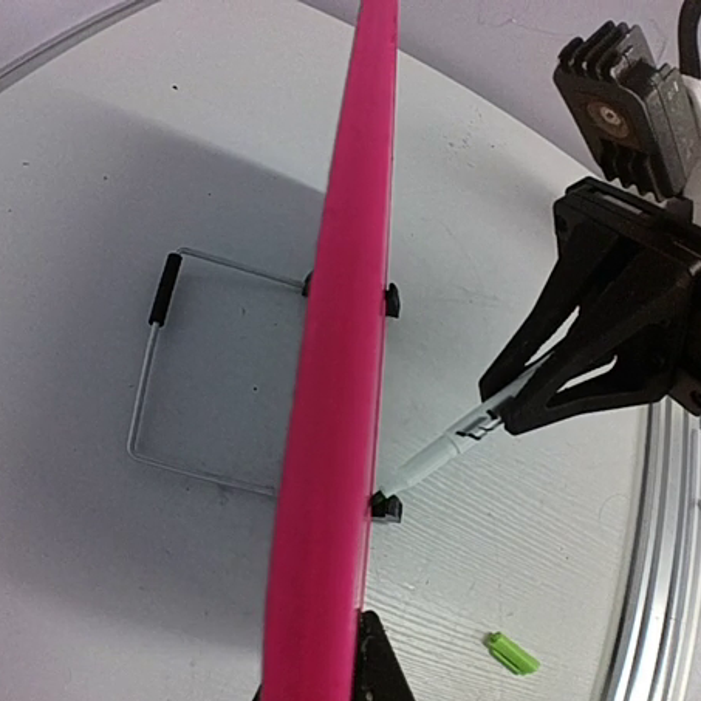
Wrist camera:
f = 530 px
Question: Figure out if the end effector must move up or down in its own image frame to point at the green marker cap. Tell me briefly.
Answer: Nudge it down.

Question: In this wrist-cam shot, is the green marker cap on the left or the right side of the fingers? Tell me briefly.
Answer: Confirmed: right.

